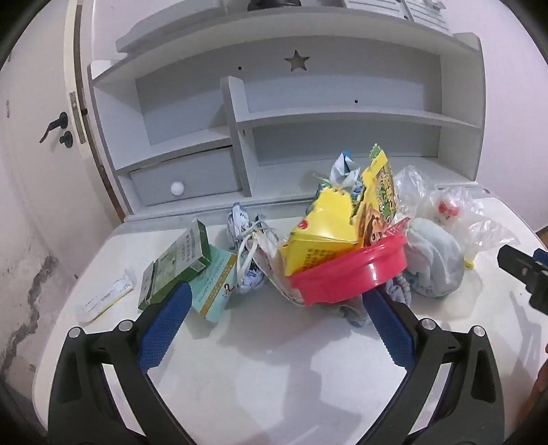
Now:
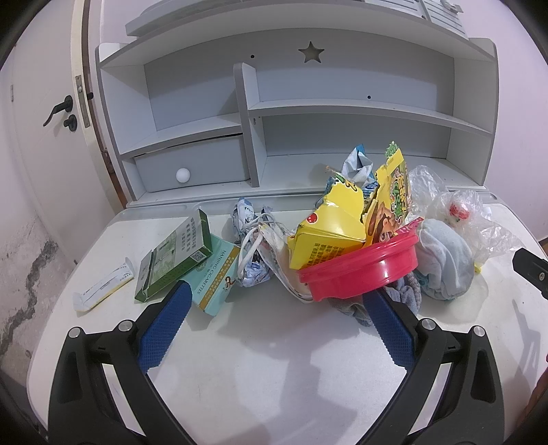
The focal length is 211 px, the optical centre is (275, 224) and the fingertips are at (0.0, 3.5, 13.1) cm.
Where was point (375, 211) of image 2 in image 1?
[364, 213]
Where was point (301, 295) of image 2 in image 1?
[296, 299]
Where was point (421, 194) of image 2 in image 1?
[410, 194]
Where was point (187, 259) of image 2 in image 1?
[187, 269]
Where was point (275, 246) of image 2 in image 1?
[269, 253]
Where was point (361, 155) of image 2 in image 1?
[348, 160]
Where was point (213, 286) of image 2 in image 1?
[213, 294]
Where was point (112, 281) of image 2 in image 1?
[113, 292]
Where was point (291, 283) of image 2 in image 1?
[286, 288]
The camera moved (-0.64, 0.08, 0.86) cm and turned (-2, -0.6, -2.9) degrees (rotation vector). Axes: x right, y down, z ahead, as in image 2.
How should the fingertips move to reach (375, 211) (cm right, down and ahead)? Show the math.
Match in image 1: (364, 213)
Lens distortion: too large to triangulate
Depth by eye ≈ 13.0 cm
Right of the camera ≈ 6.7 cm
Down from the camera ≈ -0.8 cm
Offset = (right, down, depth) - fingertips = (6.7, -0.8, 13.0) - (0.0, 3.5, 13.1) = (6.7, -4.3, -0.1) cm
Between the fingers? no
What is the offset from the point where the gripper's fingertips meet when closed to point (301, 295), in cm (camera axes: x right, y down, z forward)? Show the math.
Match in image 1: (296, 299)
Lens distortion: small
Corrected for the turn = (296, 299) rotated by (2, 0.6, 2.9) degrees = (294, 292)
Shift in x = 294 - 301 = -7 px, too small to triangulate
Depth by eye ≈ 15.2 cm
Right of the camera ≈ 2.0 cm
Down from the camera ≈ 5.4 cm
Offset = (right, down, depth) - fingertips = (2.0, 5.4, 15.2) - (0.0, 3.5, 13.1) = (2.0, 1.9, 2.1) cm
Between the fingers? no
